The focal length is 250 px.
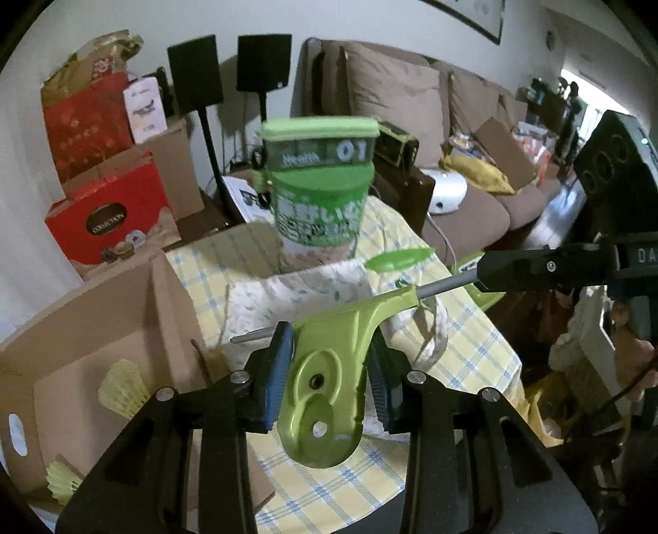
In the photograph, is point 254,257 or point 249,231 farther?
point 249,231

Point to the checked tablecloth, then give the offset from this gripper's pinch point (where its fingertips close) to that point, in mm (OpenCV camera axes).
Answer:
[473,341], offset (178, 59, 132)

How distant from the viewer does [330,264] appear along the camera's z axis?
0.882 feet

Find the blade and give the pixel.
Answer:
(444, 284)

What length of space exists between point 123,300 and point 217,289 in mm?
121

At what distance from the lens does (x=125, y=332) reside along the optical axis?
225 mm

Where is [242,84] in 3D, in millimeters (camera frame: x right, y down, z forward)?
(-294, -627, 679)

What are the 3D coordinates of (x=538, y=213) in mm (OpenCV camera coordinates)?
(1177, -287, 1029)

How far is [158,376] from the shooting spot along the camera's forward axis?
0.207 metres

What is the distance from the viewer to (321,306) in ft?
0.908

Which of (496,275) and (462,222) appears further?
(462,222)

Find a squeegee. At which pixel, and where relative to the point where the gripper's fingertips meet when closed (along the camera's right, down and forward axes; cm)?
[333,370], offset (0.3, 0.9, -3.2)

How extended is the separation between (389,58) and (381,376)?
111.8cm

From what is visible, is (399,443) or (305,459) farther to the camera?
(399,443)

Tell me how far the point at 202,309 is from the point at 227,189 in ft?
1.516

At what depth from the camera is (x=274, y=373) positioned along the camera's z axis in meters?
0.083

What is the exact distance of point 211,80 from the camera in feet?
1.653

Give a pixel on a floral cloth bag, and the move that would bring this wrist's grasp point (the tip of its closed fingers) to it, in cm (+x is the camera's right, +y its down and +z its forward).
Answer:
(313, 296), offset (-1.6, 0.0, 15.1)

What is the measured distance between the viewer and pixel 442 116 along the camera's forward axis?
0.975 metres

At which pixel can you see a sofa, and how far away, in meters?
[411,123], 0.858 meters

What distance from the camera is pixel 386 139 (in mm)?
559

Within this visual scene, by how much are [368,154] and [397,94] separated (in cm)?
82.8

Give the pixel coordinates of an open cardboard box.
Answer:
[103, 321]
